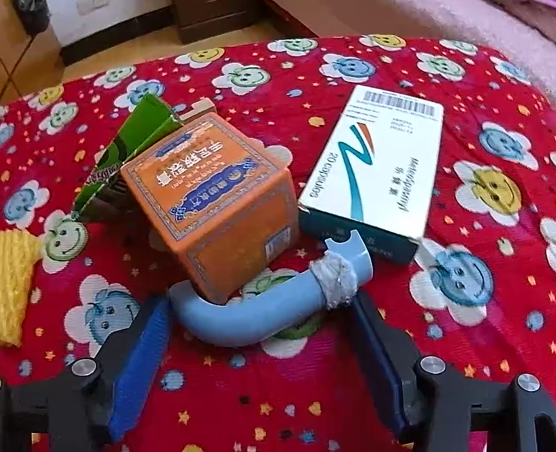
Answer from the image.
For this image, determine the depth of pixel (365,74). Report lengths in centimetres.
20.9 cm.
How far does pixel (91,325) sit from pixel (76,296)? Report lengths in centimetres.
1.8 cm.
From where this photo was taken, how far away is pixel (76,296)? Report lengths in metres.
0.133 m.
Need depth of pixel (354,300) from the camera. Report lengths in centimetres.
10.9 cm.
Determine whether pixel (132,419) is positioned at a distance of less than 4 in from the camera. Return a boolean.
True
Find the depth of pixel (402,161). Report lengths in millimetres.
137 mm.
